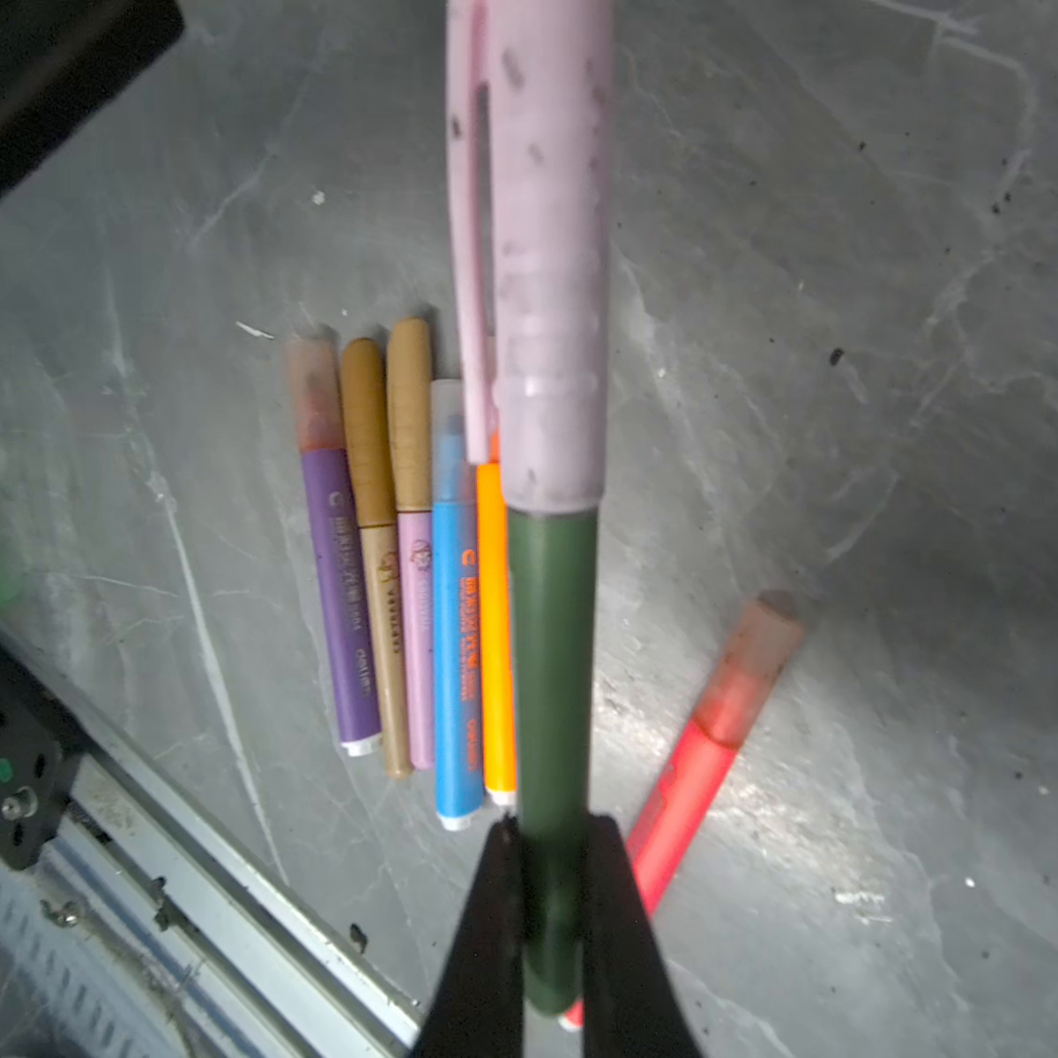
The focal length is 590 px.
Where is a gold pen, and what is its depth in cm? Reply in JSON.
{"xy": [364, 365], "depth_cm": 19.6}
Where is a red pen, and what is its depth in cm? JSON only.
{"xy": [770, 633], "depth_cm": 15.6}
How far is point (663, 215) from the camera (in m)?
0.172
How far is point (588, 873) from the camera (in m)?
0.080
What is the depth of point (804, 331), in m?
0.161
